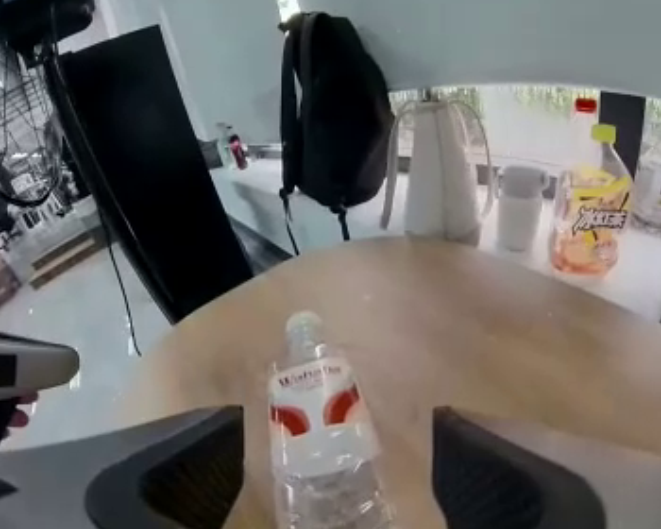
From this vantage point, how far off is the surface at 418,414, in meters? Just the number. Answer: 0.182
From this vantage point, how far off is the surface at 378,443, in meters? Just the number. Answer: 0.172
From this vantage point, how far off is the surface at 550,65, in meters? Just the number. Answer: 0.330
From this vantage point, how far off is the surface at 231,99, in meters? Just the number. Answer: 1.275
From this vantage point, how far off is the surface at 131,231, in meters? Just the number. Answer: 0.515
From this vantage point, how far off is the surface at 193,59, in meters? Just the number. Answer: 1.403
